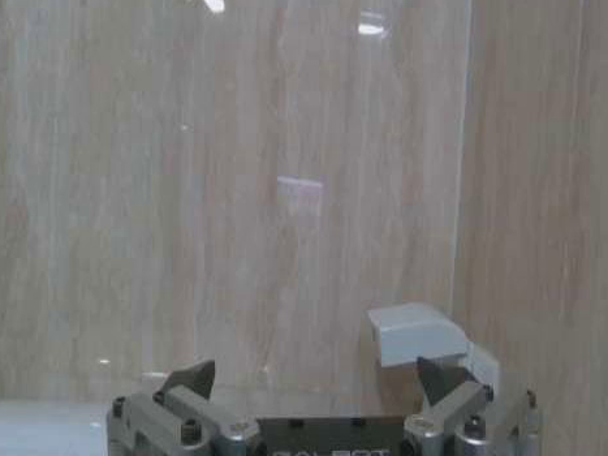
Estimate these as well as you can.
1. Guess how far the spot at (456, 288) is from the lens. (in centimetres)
62.4 centimetres
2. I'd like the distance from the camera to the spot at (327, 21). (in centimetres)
63.1 centimetres
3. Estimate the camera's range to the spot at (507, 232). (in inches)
19.9 inches
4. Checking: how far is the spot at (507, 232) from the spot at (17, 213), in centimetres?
64.9 centimetres
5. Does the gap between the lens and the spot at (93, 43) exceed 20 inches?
yes
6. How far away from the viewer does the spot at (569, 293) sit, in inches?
15.4 inches
